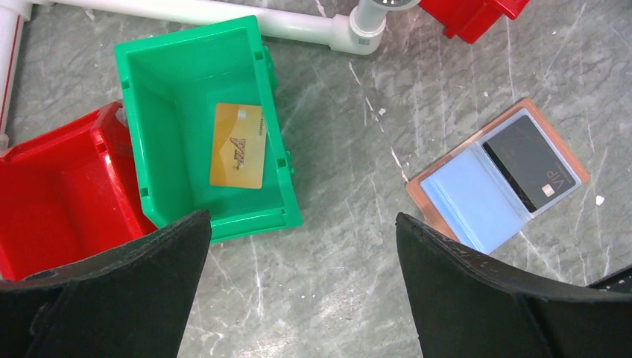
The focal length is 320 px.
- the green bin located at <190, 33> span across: 11.9 centimeters.
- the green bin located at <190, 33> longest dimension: 18.3 centimeters.
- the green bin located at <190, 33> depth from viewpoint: 25.8 centimeters.
